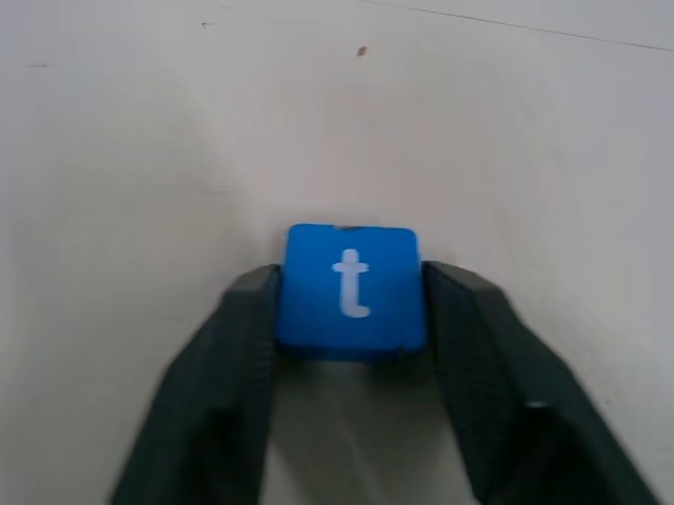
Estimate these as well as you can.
Question: What distance separates point (432, 280) from the camera in cm? Just the number.
Answer: 9.8

Question: Can you tell how far point (166, 98) is from the camera in cm? Just the number.
Answer: 14.0

Question: Which is nearer to the camera, would you say: the blue tile at pixel (350, 287) or point (464, 440)?
Answer: point (464, 440)

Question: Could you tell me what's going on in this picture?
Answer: Two dark gripper fingers are on either side of a small blue letter tile marked with a white "t". Beneath them is a pale, scuffed surface with a thin dark line near the top and a small brownish speck.

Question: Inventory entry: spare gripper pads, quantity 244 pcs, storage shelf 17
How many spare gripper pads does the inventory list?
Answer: 244 pcs

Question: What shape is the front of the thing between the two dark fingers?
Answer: It is roughly square with slightly rounded corners.

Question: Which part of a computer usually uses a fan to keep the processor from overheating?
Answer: The CPU cooler

Question: How far apart are point (432, 280) and the blue tile at pixel (350, 287) in real space, point to point in cm? Just the number.
Answer: 2.0

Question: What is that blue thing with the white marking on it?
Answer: A letter tile or block

